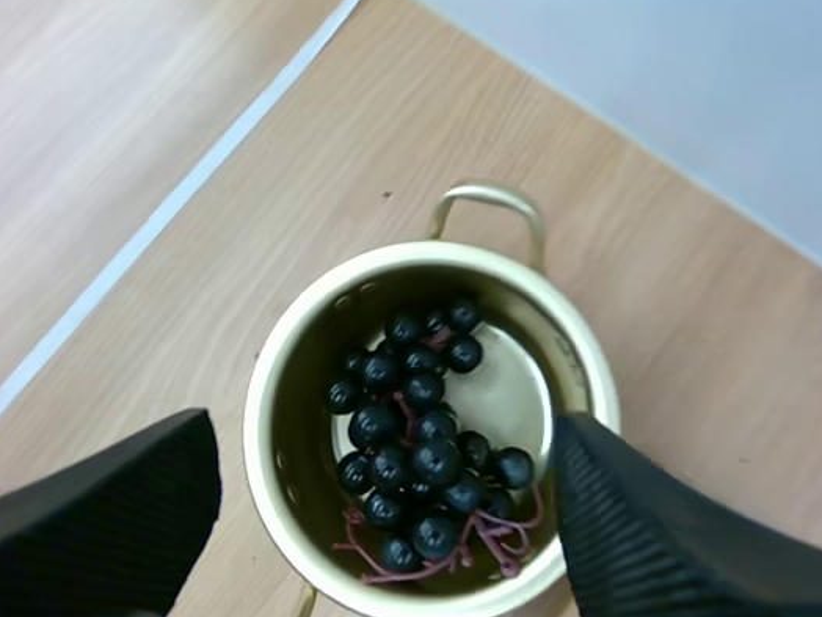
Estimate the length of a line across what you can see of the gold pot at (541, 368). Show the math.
Actual span ~ 16.4 cm
Edges: (246, 466), (608, 367)
Span in pixels = sqrt((608 - 246)**2 + (466 - 367)**2) = 375 px
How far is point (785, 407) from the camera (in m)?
0.33
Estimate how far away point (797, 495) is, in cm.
31.6
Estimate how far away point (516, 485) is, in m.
0.29
